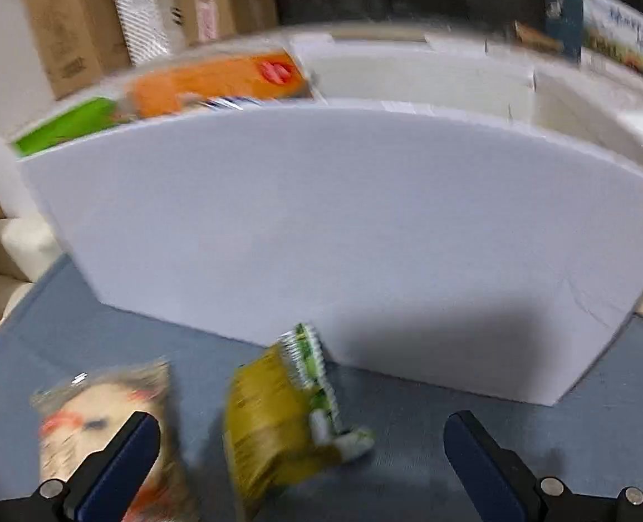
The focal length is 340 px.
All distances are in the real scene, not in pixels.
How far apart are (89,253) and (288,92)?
0.168 m

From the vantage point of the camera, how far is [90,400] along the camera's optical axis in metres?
0.126

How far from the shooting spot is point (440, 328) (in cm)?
11.6

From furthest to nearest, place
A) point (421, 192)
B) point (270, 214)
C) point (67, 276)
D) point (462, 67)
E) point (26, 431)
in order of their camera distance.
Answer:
point (67, 276) > point (462, 67) > point (26, 431) > point (270, 214) > point (421, 192)

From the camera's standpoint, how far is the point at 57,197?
0.441 ft

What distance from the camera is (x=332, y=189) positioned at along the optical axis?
9.3 centimetres

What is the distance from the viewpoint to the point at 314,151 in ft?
0.284

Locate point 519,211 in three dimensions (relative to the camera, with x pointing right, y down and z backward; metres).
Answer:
(0.051, -0.015, -0.078)

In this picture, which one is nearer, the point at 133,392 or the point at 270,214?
the point at 270,214

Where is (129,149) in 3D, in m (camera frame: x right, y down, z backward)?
(-0.065, -0.042, -0.102)

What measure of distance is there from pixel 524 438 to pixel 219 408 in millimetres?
143

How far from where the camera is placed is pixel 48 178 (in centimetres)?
12.6

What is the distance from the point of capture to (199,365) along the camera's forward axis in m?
0.163

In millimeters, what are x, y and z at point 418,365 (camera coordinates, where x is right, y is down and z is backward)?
(42, 43, -136)

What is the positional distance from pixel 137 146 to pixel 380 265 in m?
0.091

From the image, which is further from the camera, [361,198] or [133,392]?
[133,392]

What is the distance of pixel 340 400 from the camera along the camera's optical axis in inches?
5.65

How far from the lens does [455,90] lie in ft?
0.751

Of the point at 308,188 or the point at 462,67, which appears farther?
the point at 462,67

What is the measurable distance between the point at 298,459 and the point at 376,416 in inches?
1.78

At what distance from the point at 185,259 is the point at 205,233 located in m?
0.022

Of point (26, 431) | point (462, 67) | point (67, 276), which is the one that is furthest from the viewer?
point (67, 276)

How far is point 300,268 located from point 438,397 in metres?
0.086
